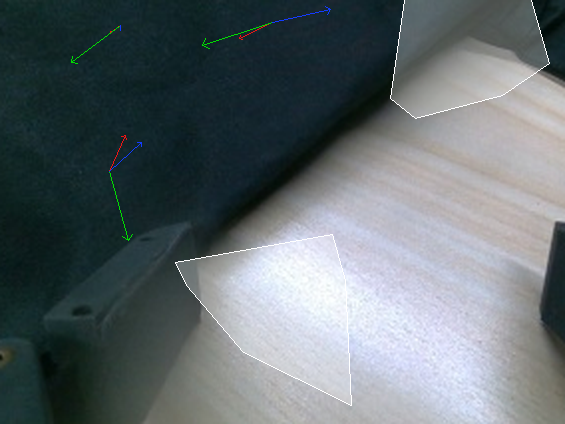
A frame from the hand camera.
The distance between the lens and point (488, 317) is 126mm.
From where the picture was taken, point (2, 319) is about 113mm away.
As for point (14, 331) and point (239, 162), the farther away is point (239, 162).
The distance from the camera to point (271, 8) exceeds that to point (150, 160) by 22mm.
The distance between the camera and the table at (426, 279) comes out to 134mm.
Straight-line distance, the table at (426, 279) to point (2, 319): 117mm.
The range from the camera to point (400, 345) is 126mm.
